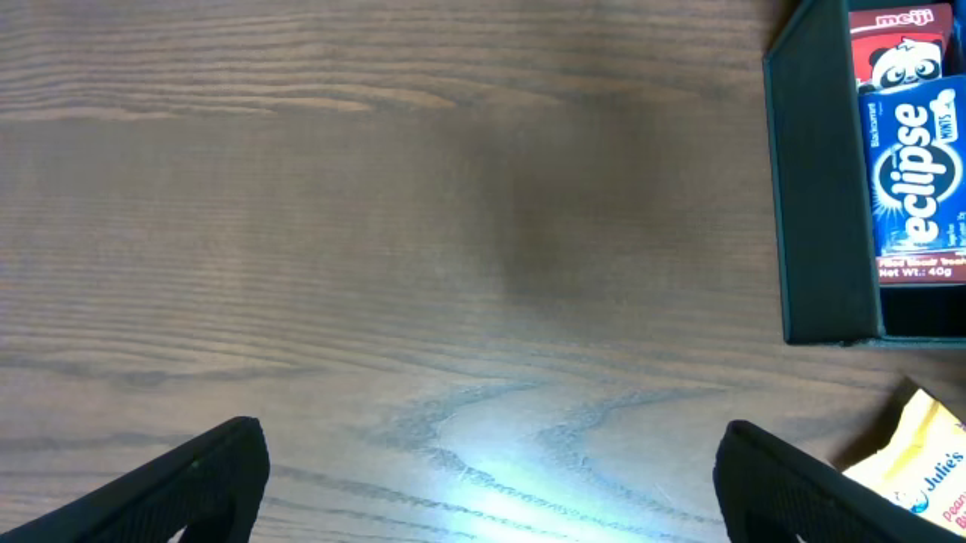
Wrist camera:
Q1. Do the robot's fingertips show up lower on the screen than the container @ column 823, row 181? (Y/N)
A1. Y.

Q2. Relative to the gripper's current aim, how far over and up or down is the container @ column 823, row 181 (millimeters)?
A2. right 169, then up 6

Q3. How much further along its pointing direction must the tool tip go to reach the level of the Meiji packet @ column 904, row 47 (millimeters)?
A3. 192

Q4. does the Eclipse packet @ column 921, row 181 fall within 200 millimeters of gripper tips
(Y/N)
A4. N.

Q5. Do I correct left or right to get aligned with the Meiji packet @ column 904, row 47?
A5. right

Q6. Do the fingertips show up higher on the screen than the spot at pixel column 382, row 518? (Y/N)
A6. Y.

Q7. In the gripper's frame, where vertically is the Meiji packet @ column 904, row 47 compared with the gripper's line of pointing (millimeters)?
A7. up 67

